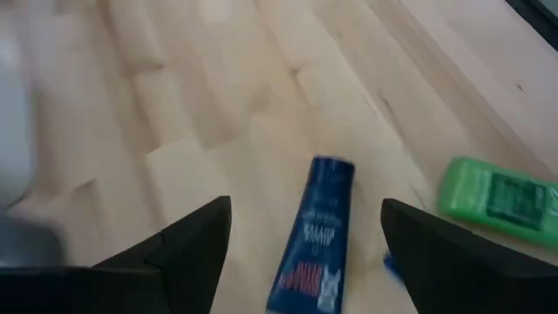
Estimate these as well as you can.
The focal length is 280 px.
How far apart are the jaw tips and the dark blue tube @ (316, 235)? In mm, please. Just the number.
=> 68
